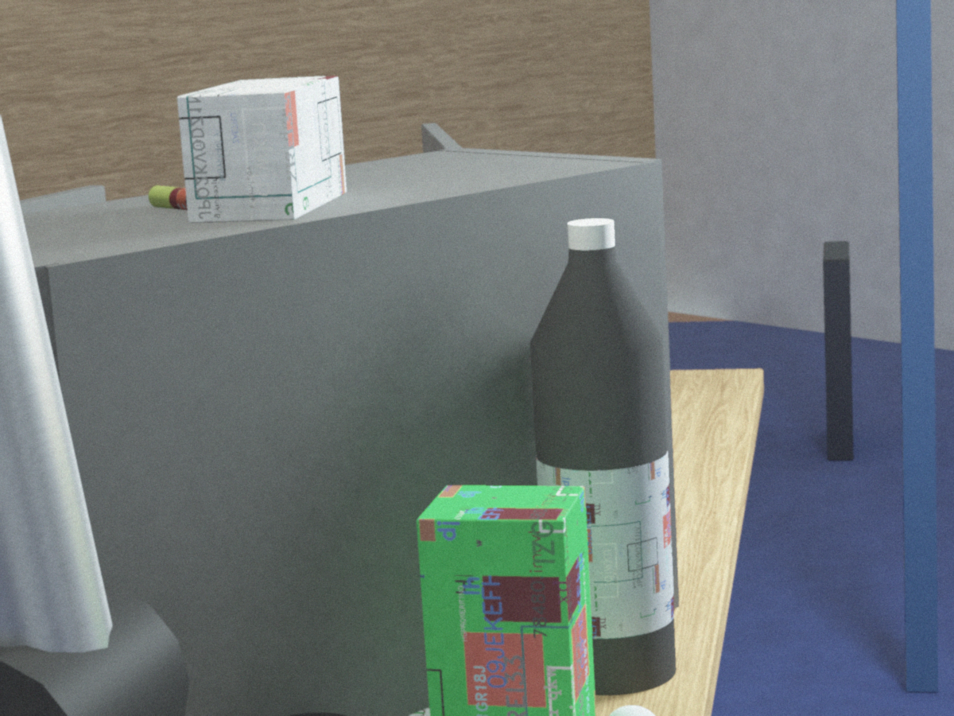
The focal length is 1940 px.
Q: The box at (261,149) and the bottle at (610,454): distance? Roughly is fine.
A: 1 foot
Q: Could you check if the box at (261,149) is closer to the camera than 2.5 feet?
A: no
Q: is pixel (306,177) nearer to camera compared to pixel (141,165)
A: yes
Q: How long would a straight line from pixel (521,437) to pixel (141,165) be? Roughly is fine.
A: 11 feet
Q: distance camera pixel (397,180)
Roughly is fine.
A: 4 feet
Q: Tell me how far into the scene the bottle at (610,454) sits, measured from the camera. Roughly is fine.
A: 4 feet
